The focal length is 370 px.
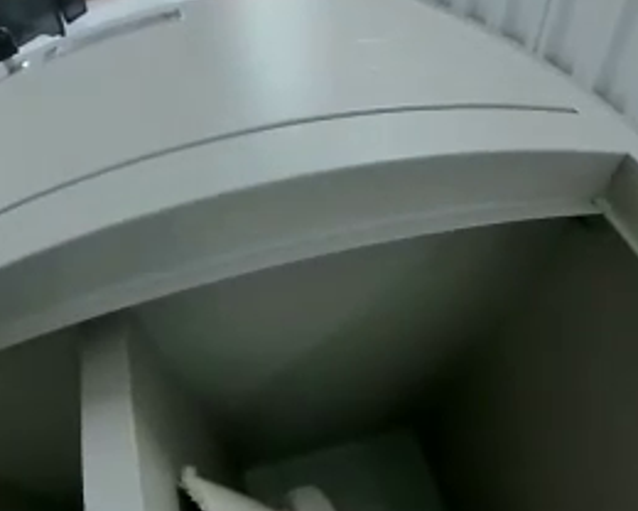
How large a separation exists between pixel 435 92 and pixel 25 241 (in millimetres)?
154

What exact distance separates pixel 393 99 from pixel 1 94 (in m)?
0.243

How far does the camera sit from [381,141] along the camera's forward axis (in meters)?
0.123

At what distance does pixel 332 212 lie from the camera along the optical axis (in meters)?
0.116

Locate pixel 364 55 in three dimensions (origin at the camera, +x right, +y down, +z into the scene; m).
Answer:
(0.022, -0.095, 0.181)

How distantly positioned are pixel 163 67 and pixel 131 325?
0.426 feet

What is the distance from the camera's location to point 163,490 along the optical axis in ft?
0.366

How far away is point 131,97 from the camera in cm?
15.7

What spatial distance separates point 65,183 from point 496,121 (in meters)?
0.151

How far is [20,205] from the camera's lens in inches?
4.19

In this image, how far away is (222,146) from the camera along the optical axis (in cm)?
12.1

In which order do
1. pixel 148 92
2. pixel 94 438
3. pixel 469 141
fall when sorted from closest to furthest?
pixel 94 438 < pixel 469 141 < pixel 148 92

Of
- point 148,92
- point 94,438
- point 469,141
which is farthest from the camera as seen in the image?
point 148,92

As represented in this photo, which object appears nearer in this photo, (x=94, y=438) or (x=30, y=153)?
(x=94, y=438)

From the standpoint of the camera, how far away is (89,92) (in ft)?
0.558

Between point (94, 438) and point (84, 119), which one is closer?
point (94, 438)

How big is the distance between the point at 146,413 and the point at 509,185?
15.7cm

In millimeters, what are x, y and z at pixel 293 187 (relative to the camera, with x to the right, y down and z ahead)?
(-7, -19, 109)

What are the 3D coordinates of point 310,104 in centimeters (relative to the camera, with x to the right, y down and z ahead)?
(-0.2, -5.5, 14.0)

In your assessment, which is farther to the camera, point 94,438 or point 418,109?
point 418,109

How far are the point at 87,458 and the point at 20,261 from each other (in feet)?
0.220

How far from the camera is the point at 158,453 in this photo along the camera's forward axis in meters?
0.122

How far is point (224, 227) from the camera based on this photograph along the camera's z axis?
107mm
